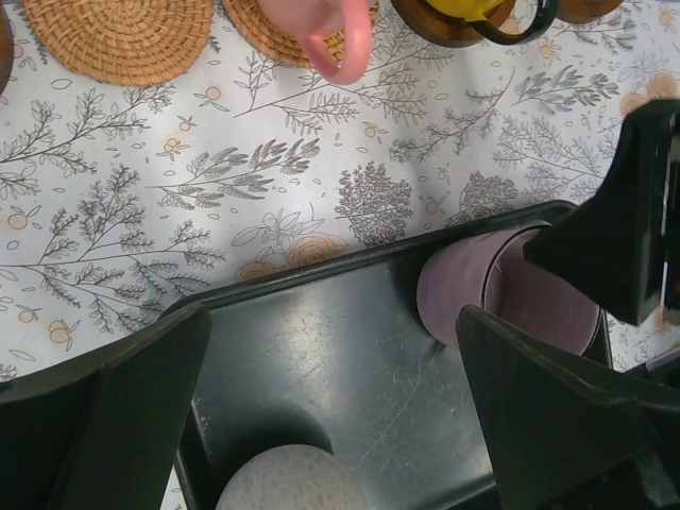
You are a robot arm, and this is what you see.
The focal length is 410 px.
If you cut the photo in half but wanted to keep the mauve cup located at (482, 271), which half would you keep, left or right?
right
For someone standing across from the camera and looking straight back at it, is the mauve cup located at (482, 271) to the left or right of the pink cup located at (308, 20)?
left
